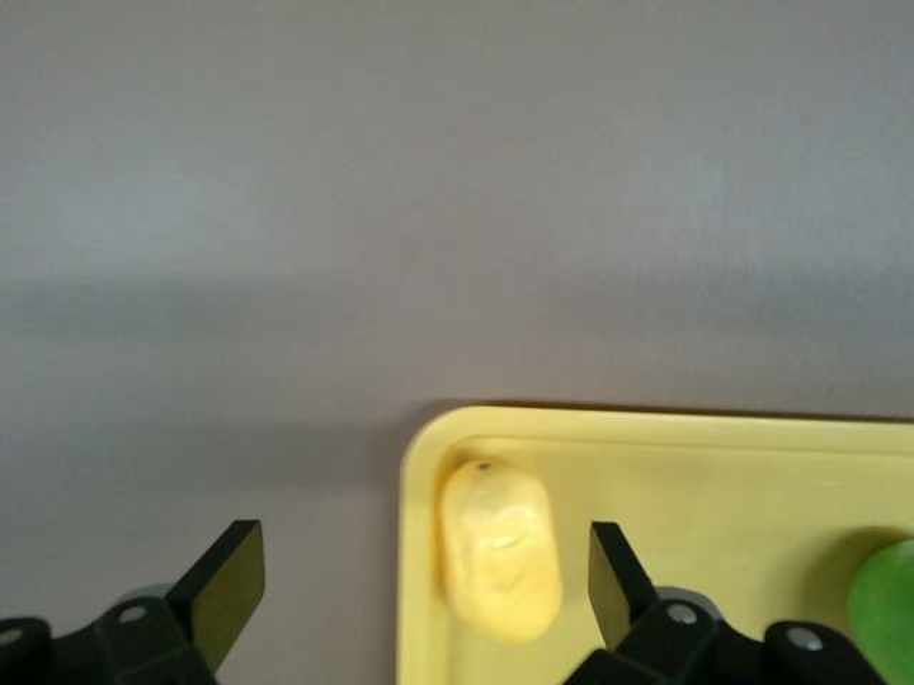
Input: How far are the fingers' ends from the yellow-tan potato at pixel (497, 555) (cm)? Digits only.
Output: 8.1
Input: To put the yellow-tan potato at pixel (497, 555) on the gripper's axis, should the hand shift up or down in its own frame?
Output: down
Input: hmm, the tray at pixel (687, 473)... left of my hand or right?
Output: right
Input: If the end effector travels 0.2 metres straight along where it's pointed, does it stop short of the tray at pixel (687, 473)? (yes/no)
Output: No
